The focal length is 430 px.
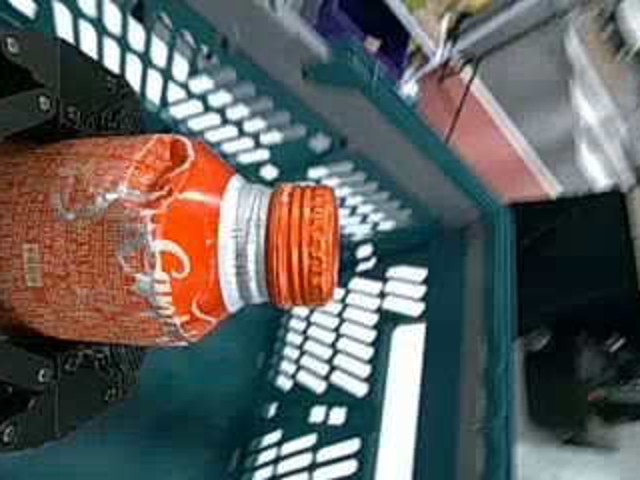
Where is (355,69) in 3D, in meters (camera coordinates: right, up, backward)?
(0.018, 0.089, -0.225)

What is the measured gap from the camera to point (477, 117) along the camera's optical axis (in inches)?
116.25

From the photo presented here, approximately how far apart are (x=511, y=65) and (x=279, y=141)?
11.767ft

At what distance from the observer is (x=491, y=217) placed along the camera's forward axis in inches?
11.92

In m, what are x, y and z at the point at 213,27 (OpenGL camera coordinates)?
(-0.053, 0.106, -0.212)

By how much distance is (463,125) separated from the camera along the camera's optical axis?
2806 mm

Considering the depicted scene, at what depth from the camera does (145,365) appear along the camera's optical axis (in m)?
0.352

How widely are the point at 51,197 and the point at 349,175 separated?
20.0 centimetres

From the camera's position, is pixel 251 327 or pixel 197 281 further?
pixel 251 327

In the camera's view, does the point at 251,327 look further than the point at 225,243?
Yes

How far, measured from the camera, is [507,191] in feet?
9.882

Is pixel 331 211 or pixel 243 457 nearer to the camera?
pixel 331 211

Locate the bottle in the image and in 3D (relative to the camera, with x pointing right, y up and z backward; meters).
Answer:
(85,241), at (-0.072, 0.000, -0.129)

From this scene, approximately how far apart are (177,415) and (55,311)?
0.258 metres

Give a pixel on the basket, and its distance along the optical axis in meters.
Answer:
(473, 301), 0.285 meters

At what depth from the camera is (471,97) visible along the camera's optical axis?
2963 millimetres

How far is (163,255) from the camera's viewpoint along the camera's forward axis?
126 mm

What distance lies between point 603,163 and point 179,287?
15.638ft

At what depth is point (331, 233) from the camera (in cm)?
14.3
